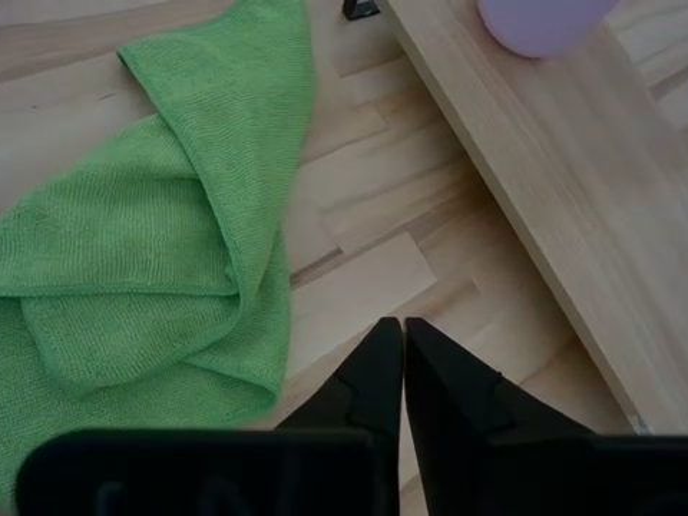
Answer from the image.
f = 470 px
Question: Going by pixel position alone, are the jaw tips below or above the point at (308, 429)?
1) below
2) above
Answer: 2)

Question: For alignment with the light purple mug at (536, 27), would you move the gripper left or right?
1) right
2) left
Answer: 1)

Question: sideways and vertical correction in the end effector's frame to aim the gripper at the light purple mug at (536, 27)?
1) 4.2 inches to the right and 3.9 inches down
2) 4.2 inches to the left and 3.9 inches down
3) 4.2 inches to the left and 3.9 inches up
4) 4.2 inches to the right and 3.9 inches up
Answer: 4)

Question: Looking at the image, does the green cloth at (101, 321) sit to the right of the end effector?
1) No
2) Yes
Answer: 1)

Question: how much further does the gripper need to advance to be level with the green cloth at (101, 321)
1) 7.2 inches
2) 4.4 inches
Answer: 2)

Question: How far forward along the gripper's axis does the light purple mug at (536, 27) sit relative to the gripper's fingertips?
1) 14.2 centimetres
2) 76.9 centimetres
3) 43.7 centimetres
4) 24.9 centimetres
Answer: 4)

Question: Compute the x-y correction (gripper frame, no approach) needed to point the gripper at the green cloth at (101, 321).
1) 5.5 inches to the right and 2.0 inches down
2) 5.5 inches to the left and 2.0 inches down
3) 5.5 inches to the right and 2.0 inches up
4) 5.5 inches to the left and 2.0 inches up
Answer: 2)

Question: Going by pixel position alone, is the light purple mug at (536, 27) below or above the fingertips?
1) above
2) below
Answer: 1)

